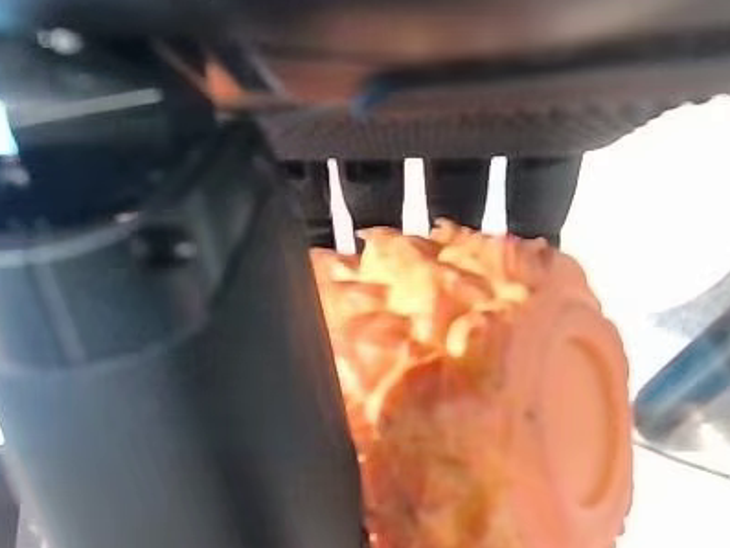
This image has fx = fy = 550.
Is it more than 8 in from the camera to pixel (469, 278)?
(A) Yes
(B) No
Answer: B
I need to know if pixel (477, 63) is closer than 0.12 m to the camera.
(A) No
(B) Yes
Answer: B
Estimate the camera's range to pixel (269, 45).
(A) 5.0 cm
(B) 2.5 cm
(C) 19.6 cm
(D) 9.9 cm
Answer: A
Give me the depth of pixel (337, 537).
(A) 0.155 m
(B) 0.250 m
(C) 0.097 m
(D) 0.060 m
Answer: D
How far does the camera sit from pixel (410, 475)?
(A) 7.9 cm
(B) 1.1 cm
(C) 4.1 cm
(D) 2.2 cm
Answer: A
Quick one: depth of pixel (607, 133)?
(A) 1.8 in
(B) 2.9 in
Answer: B
